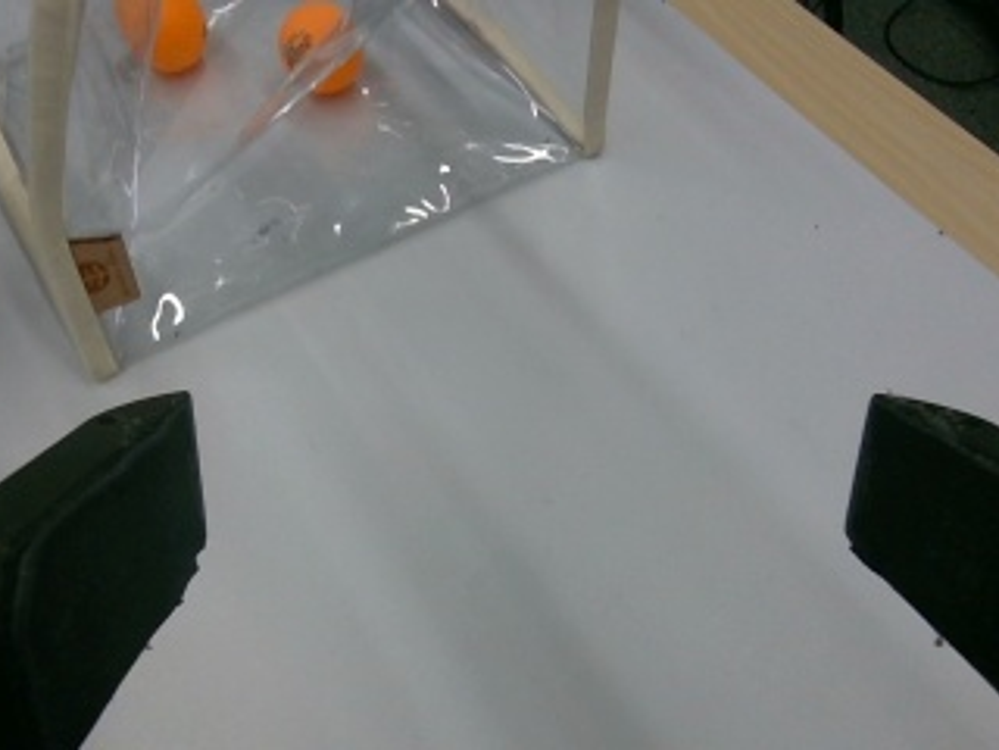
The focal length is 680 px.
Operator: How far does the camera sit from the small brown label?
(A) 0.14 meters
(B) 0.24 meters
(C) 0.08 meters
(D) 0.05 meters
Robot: (B)
